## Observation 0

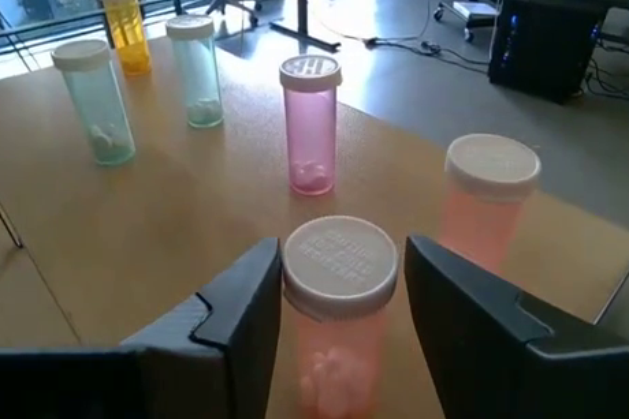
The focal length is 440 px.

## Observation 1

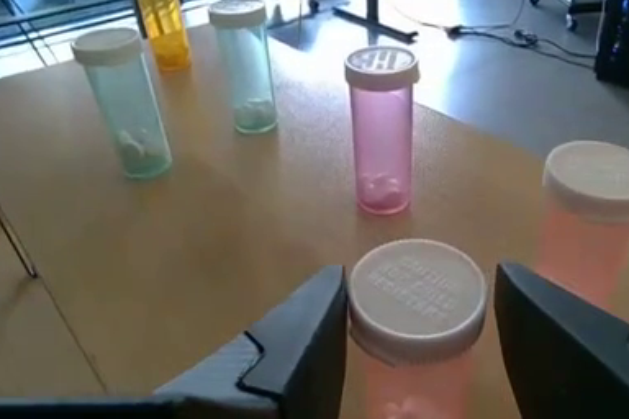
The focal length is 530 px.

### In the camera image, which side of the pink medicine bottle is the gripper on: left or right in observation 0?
left

